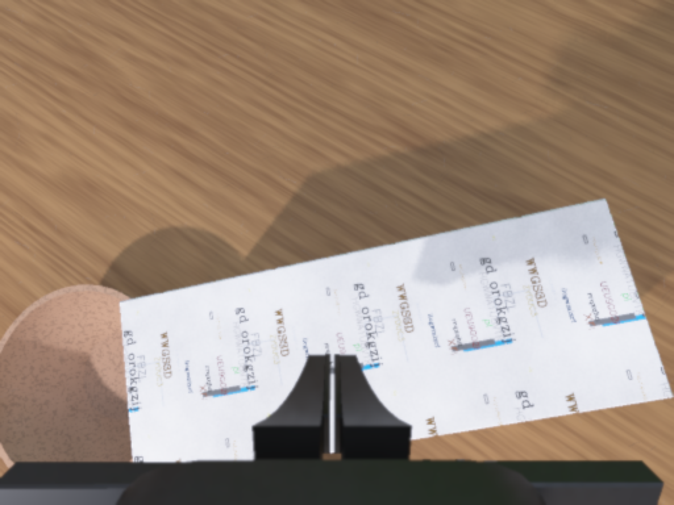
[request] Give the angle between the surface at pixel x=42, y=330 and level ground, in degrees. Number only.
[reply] 65
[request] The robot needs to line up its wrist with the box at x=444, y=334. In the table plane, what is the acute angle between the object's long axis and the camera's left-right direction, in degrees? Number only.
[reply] 11
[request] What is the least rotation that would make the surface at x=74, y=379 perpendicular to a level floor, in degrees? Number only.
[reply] 48
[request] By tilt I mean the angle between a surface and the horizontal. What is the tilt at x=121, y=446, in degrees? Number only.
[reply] 52
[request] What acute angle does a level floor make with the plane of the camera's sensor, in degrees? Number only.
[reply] 12
